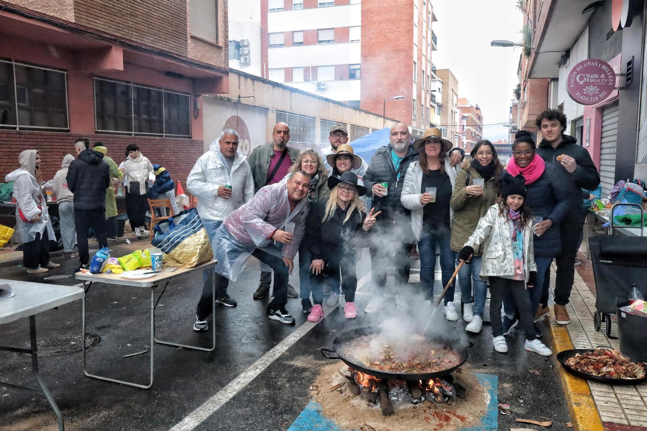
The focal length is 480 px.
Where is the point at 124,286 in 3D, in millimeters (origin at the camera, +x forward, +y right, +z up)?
(6992, -2883, -1026)

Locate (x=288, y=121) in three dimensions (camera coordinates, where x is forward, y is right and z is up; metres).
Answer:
(23.23, -1.69, 4.55)

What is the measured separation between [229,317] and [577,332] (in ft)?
12.0

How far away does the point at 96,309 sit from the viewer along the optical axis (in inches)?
228

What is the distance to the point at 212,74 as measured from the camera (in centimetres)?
1548

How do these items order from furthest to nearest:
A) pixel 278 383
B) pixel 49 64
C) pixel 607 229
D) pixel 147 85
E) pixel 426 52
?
pixel 426 52 > pixel 147 85 > pixel 49 64 > pixel 607 229 > pixel 278 383

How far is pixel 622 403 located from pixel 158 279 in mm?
3456

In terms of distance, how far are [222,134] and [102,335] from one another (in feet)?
8.40

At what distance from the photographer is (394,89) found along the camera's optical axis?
45656 millimetres

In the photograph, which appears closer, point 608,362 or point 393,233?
point 608,362

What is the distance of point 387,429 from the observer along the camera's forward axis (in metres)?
3.22

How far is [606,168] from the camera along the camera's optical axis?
34.5ft

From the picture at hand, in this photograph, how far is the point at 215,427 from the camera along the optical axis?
3250 millimetres

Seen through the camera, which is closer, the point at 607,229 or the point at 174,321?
the point at 174,321

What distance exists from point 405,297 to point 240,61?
44.1 meters

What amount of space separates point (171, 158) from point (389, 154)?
35.9 feet

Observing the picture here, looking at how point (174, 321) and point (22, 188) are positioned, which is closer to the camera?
point (174, 321)

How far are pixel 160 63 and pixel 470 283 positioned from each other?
11572 mm

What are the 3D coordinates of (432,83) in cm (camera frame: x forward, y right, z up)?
(6128, 1386, 1675)

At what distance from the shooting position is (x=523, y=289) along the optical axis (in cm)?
441

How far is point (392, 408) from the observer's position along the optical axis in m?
3.41

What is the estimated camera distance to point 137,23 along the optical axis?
43.6 feet

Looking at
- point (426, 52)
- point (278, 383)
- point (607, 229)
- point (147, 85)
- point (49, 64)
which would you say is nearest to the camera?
point (278, 383)
